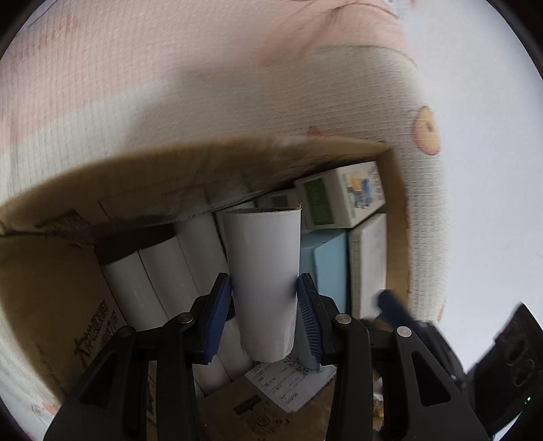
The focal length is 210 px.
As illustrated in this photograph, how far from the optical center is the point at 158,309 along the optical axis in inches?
6.99

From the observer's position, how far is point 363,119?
0.21 m

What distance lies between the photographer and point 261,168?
11.3 centimetres

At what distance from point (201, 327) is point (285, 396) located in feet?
0.58

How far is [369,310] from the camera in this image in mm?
212

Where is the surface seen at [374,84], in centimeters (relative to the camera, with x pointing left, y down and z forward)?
(-12.3, -16.5, 18.0)

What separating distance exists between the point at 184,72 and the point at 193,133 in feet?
0.33

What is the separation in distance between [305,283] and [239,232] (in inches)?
1.73

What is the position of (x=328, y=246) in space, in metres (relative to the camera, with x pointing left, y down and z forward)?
(-0.049, 0.017, 0.169)

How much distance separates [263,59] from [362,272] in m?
0.33

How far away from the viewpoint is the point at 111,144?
179mm

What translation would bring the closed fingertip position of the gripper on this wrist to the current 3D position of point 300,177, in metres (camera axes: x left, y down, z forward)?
(-0.029, -0.079, 0.055)

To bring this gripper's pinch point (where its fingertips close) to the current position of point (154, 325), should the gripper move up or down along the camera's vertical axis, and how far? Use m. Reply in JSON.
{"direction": "down", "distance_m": 0.067}

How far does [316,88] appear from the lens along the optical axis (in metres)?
0.24

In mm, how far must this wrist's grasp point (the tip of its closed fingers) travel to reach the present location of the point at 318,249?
53

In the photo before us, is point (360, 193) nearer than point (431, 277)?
Yes

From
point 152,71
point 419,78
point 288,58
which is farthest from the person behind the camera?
point 288,58

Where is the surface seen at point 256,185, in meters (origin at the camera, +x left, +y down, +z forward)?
(0.009, -0.030, 0.154)

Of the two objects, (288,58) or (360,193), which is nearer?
(360,193)

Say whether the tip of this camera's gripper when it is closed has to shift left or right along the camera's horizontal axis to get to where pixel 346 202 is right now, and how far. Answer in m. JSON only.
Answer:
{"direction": "right", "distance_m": 0.062}

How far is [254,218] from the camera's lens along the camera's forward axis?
0.10 meters

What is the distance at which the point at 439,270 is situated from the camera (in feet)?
0.65

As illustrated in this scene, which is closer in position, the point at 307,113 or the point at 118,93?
the point at 118,93

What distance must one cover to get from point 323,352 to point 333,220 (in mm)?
121

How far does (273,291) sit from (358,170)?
13.1 centimetres

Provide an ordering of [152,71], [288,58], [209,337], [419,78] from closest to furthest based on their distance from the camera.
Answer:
[209,337], [419,78], [152,71], [288,58]

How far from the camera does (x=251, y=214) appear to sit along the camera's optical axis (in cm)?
9.9
